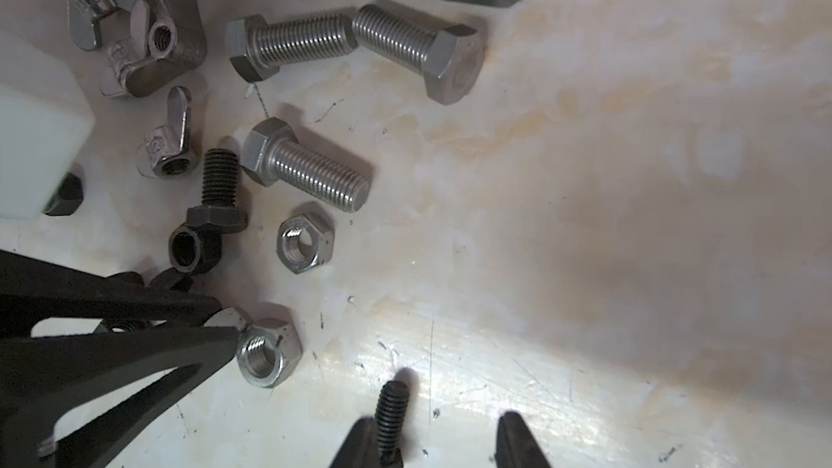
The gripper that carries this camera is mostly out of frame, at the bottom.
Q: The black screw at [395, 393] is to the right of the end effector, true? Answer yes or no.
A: no
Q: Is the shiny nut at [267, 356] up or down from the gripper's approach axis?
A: down
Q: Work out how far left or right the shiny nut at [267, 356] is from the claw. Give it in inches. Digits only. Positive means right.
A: -3.1
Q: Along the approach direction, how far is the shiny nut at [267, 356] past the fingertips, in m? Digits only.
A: 0.079
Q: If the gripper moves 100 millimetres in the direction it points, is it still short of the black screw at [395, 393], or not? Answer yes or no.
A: no
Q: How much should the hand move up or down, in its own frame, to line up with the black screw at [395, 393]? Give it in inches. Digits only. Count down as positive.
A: 2.0
